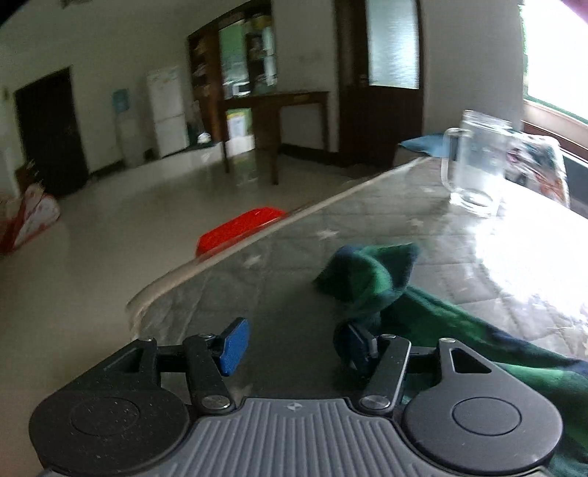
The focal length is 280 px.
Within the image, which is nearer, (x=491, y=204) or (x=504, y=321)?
(x=504, y=321)

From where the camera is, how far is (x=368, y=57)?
6.645 ft

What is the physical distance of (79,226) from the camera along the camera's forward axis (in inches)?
83.91

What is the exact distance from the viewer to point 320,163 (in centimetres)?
279.6

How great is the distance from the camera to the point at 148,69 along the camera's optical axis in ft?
10.237

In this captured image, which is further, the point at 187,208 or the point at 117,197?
the point at 117,197

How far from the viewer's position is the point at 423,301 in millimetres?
193

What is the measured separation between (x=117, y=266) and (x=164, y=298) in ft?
5.621

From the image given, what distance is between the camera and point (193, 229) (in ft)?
6.134

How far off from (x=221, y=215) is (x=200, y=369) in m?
2.035

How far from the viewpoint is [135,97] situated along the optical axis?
3212 mm

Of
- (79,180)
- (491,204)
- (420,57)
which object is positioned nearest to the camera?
(491,204)

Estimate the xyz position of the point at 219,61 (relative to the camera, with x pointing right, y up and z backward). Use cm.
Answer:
(-124.6, 318.3, -345.4)

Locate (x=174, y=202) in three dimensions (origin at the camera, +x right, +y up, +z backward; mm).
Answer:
(-1129, 515, -2319)

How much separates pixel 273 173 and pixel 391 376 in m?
2.410

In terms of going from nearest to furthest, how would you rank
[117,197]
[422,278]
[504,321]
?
[504,321]
[422,278]
[117,197]

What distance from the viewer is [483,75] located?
1246 millimetres

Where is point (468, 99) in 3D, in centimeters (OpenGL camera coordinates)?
(122.9, 113.8, -143.2)

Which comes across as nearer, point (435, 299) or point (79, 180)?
point (435, 299)

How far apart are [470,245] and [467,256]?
0.028 meters

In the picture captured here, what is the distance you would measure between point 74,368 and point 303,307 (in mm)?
1367

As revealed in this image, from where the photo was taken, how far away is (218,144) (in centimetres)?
399.5

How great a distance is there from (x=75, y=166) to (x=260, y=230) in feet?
14.972
